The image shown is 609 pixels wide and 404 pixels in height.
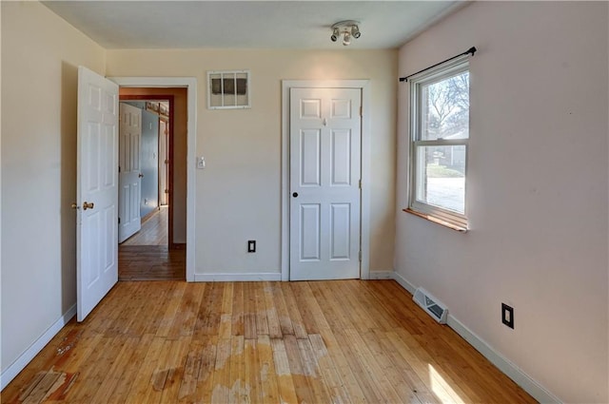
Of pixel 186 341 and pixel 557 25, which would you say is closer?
pixel 557 25

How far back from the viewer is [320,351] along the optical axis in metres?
2.52

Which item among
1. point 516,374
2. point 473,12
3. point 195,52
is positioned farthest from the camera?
point 195,52

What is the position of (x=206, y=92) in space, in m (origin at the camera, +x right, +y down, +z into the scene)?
(-0.93, -1.03, 3.78)

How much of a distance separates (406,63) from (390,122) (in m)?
0.56

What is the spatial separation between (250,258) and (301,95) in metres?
1.65

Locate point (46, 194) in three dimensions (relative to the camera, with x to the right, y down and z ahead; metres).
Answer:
(-1.69, -0.05, 2.62)

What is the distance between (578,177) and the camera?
1767 mm

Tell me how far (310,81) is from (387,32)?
85cm

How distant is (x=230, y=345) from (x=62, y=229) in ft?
4.86

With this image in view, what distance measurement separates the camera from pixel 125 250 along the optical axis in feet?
17.2

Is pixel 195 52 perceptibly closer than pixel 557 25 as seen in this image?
No

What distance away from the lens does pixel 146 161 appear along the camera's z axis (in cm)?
723

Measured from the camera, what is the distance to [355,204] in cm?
395

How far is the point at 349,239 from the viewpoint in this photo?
3.98 m

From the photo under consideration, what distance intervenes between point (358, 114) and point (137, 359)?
2771 millimetres

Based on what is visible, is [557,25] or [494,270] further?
[494,270]

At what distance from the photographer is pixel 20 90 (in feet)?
7.54

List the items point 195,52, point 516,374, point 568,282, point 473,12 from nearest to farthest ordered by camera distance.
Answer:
point 568,282 → point 516,374 → point 473,12 → point 195,52

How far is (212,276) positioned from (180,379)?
5.82 ft

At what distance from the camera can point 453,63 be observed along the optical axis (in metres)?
2.85

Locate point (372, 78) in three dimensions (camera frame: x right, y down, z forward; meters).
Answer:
(0.66, -1.19, 3.86)

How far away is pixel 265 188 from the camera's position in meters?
3.88
